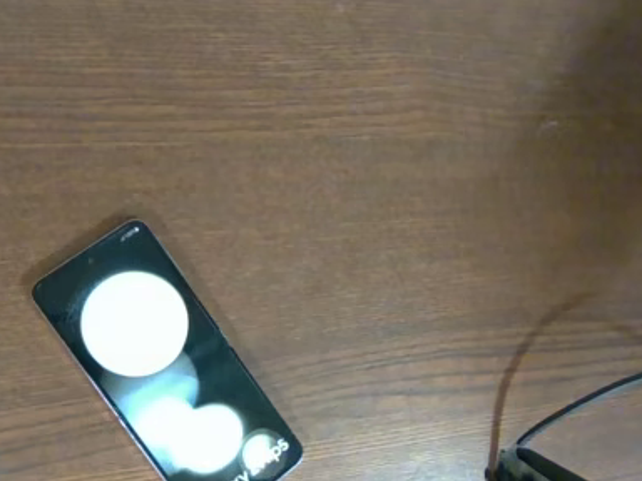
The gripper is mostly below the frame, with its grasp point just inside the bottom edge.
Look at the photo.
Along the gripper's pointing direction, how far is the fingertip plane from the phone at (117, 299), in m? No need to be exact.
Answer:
Estimated 0.18 m.
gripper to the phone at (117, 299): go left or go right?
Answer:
Left, judging by the image.
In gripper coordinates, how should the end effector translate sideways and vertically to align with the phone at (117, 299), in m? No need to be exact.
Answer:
It's 0.07 m left and 0.06 m down.
